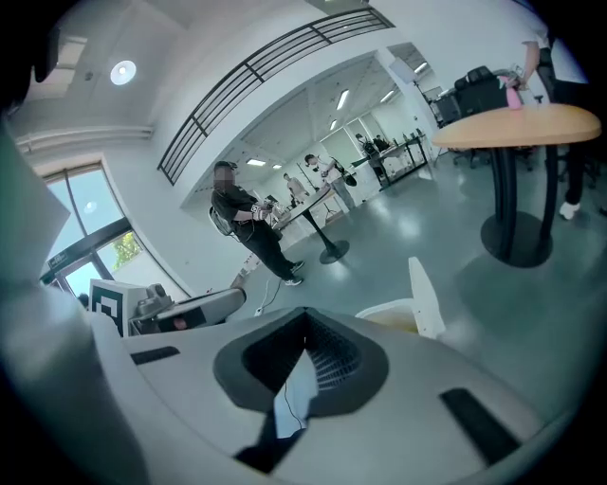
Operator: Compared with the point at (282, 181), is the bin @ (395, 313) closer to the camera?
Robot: Yes.
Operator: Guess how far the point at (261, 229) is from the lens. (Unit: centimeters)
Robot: Its depth is about 156.9 centimeters.
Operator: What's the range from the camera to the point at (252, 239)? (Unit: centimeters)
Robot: It's about 150.7 centimeters away.
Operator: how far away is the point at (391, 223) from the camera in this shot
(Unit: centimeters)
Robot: Somewhere near 149.9 centimeters.
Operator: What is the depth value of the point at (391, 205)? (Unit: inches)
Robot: Roughly 70.6 inches.
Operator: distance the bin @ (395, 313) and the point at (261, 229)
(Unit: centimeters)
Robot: Looks like 144.7 centimeters.
